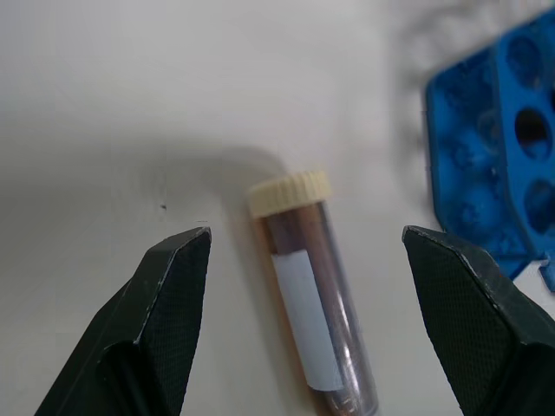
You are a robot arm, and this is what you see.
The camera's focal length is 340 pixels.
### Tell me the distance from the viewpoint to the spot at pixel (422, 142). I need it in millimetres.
It's about 204 millimetres away.

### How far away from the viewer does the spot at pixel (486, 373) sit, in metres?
0.064 metres.

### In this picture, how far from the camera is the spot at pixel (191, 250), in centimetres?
I'd say 8.6 centimetres.

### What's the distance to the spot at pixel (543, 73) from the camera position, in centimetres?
Estimated at 17.7 centimetres.

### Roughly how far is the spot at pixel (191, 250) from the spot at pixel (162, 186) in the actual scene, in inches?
Just about 2.4 inches.

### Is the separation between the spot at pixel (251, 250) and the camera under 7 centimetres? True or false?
False

